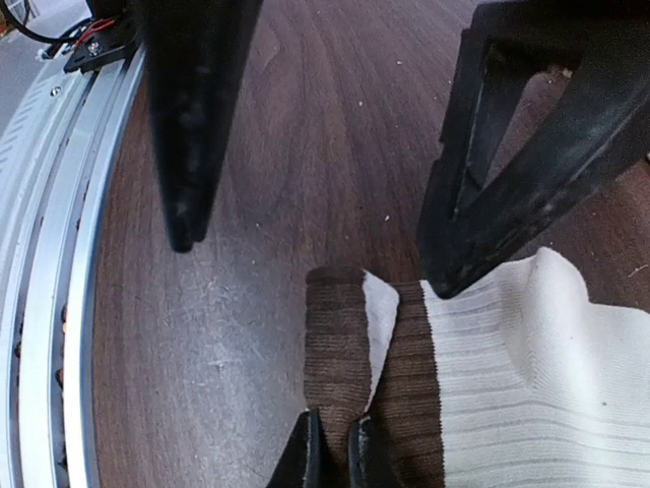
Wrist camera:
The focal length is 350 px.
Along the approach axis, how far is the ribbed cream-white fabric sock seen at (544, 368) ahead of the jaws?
about 1.0 centimeters

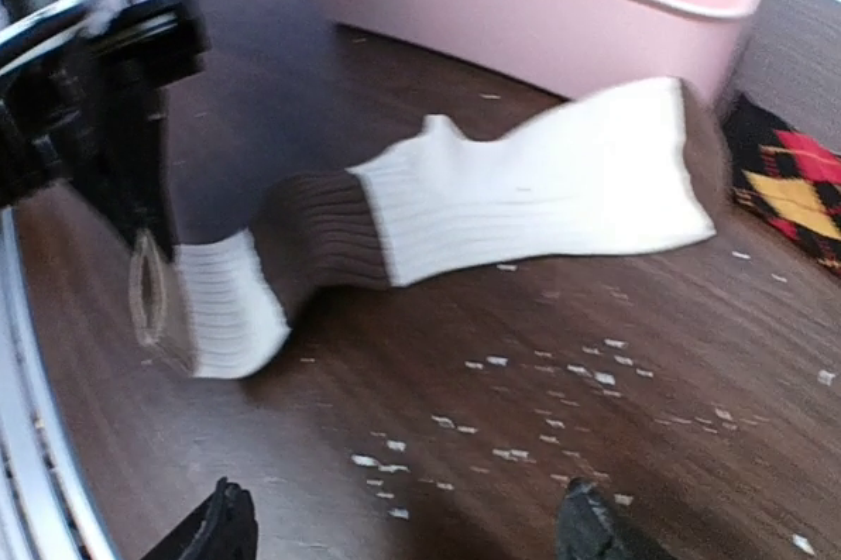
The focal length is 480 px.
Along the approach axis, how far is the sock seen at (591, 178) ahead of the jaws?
about 13.4 centimeters

